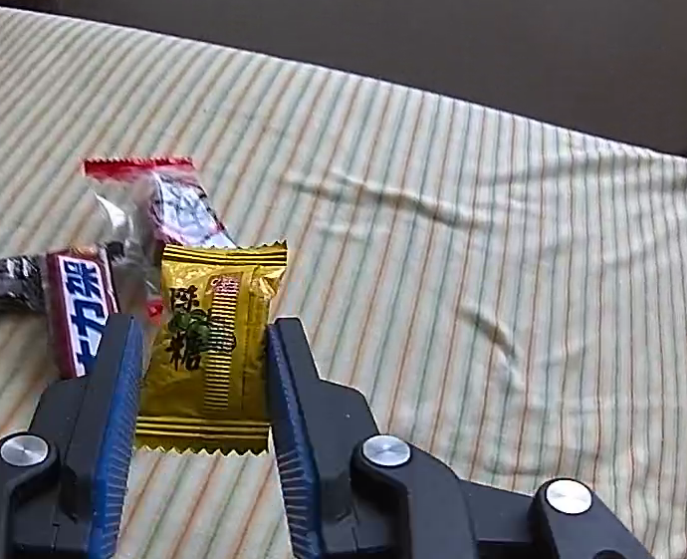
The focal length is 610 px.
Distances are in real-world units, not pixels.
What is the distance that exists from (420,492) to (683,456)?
0.738 ft

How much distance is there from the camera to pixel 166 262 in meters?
0.128

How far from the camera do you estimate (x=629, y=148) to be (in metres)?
0.350

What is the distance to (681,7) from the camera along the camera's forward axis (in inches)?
25.30

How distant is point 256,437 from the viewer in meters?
0.117

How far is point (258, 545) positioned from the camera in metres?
0.191

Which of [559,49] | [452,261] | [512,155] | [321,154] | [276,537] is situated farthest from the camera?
[559,49]

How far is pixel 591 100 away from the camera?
774mm

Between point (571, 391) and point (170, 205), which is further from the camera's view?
point (571, 391)

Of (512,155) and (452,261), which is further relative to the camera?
(512,155)

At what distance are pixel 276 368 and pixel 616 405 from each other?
202 mm

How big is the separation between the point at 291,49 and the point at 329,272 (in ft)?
2.020

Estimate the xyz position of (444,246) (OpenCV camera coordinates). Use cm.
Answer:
(4.7, -1.4, 28.5)

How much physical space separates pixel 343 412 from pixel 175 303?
0.047 meters

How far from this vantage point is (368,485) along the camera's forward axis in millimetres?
81

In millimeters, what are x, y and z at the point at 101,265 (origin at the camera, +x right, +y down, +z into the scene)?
(-92, -4, 221)

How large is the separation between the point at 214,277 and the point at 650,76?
2.608 feet

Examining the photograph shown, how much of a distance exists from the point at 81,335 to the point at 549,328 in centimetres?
19.7

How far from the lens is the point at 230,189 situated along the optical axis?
280 mm

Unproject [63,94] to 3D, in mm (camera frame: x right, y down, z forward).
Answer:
(-150, -99, 295)

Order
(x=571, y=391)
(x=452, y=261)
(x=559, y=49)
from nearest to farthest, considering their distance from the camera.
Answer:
(x=571, y=391), (x=452, y=261), (x=559, y=49)

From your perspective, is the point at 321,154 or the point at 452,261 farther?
the point at 321,154

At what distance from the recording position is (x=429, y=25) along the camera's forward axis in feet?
2.395
